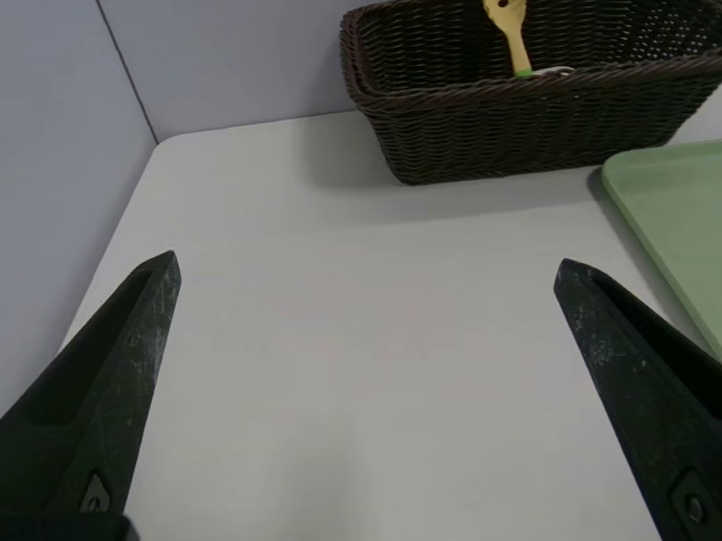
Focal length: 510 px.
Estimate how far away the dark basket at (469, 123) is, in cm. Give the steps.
Actual size ≈ 26.7 cm
Edge pixels: (348, 92), (712, 92)
Size in the image = 712 - 348 = 364 px
Distance from the camera = focal length · actual size / size in the image = 510 · 26.7 / 364 = 37.4 cm
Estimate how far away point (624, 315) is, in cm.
9.9
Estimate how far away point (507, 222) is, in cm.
39.7
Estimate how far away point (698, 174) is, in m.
0.40
